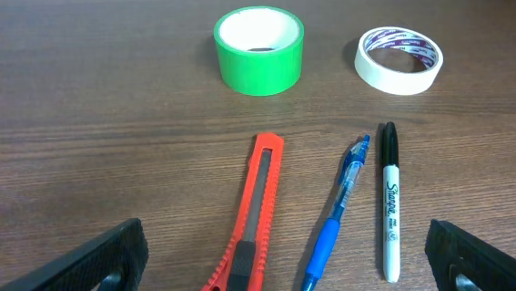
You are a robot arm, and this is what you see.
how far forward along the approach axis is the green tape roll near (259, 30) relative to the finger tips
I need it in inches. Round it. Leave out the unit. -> 11
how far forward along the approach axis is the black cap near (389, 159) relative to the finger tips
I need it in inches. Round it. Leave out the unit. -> 6
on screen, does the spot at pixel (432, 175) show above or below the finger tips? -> Above.
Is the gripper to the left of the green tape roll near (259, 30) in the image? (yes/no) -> No.
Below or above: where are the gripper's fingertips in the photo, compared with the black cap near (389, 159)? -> Below.
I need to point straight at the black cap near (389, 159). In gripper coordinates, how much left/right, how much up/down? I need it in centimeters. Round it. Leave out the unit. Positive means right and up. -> [8, -6]
